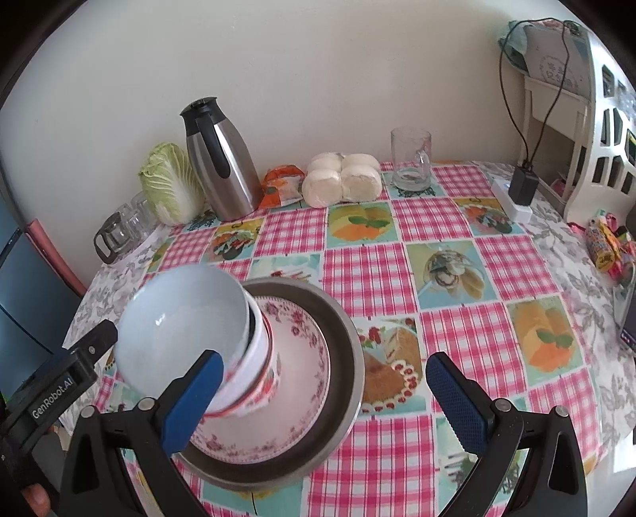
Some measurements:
- Of the two, pixel (402, 435) and the charger @ (522, 187), which is closest to the camera? Reply in plain English.
- That would be pixel (402, 435).
- What's the distance to pixel (214, 102) from the camera position? Reply in plain English.
- Approximately 13.6 inches.
- How far does the camera sit from pixel (344, 336)? Reply in plain English.
- 8.5 inches or so.
- What's the camera's distance to pixel (152, 404)? Reply in plain English.
- About 2.4 inches from the camera.
- Please tell me the depth of pixel (396, 301) as seen from the camera. Reply in plain English.
- It's about 11.8 inches away.
- Please report the distance between the lens and pixel (404, 124). Reply in plain English.
- I'd say 19.3 inches.
